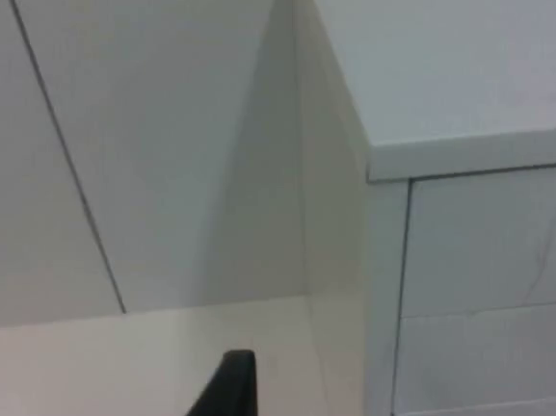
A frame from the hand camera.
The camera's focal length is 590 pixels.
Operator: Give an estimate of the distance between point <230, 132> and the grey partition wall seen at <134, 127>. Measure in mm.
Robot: 79 millimeters
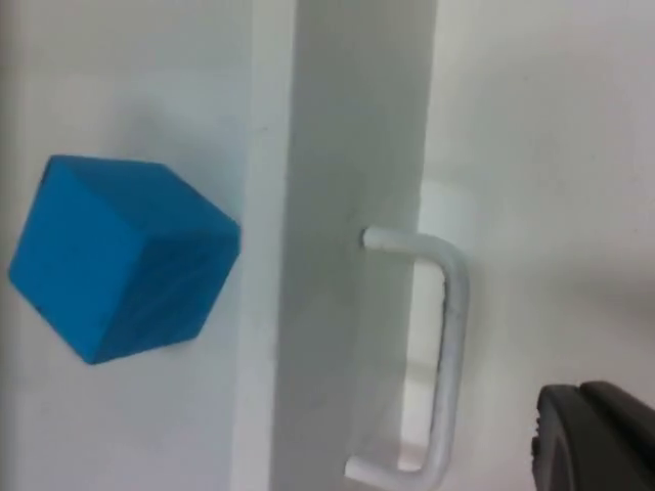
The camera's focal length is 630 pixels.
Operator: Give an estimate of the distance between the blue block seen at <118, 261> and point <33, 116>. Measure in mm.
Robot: 120 millimeters
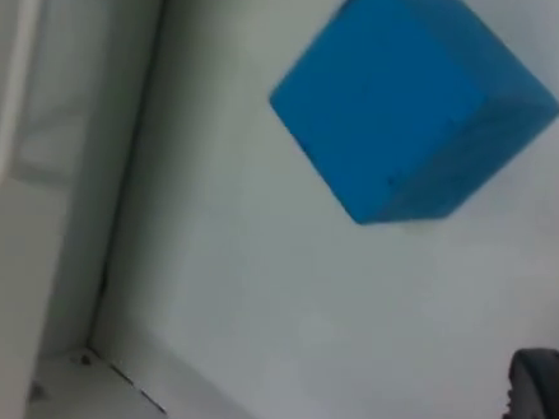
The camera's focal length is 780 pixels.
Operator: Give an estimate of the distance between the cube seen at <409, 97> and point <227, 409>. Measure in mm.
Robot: 176 millimeters
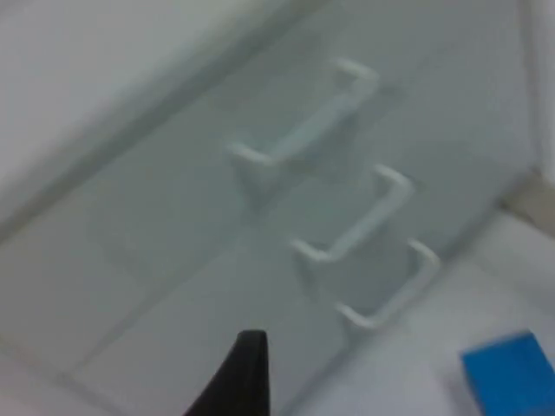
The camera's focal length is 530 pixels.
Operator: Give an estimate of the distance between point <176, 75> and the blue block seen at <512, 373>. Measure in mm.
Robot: 269 millimeters
